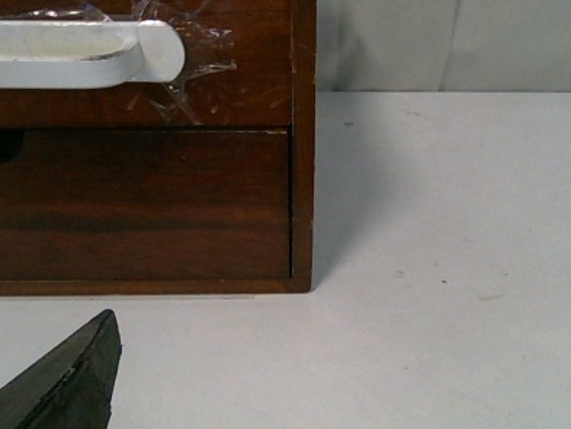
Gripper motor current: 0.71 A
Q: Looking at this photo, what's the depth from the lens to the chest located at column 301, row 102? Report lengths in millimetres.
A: 300 millimeters
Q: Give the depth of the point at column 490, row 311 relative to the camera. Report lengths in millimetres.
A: 364 millimeters
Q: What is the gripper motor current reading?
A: 0.71 A
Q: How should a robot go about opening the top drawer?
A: grip the handle and pull gently straight out
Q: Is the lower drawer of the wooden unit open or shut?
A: shut
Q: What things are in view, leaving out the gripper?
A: a wooden drawer unit with a white handle, clear tape, a white surface
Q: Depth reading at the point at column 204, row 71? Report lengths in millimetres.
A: 290 millimeters
